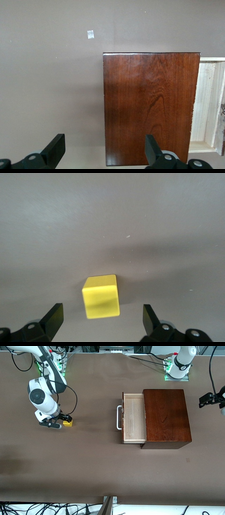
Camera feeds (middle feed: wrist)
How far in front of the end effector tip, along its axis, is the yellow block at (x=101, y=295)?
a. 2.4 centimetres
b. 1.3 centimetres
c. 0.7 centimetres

a.

